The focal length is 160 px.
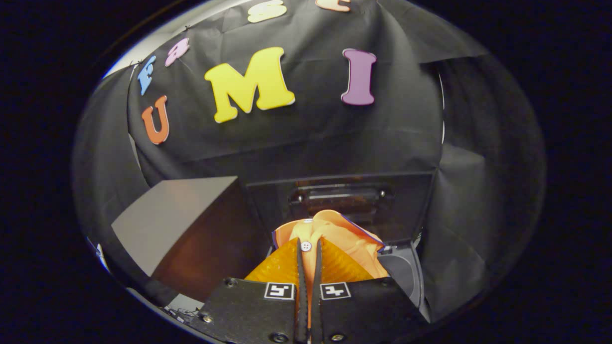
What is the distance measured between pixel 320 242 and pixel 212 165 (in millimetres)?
748

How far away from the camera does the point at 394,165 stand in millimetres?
595

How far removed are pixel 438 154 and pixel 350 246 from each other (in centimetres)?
64.5

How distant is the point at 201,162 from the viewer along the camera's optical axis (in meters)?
0.686

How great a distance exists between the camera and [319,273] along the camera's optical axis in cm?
8.2

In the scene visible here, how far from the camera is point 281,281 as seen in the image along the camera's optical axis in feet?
0.235

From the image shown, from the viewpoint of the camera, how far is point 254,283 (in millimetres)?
60

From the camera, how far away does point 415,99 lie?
46.1cm

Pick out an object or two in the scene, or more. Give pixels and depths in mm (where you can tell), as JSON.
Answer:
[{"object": "dark raised lid", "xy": [337, 196]}, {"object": "grey-topped box", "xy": [182, 218], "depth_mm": 200}, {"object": "white button", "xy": [305, 246], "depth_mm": 122}, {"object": "washing machine", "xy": [404, 271], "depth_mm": 245}]

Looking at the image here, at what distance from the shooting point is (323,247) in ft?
0.387

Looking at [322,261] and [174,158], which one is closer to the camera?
[322,261]

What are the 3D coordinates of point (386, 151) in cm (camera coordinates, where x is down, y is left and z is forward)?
(-10.0, -33.0, 59.4)

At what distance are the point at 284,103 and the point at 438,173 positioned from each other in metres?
0.708

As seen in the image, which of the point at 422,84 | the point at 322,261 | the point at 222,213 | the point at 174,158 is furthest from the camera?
the point at 174,158

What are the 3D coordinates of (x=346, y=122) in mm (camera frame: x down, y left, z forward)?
(-225, -159, 594)

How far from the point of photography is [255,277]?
0.243ft

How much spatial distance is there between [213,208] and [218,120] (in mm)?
510

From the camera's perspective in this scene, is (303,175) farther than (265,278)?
Yes
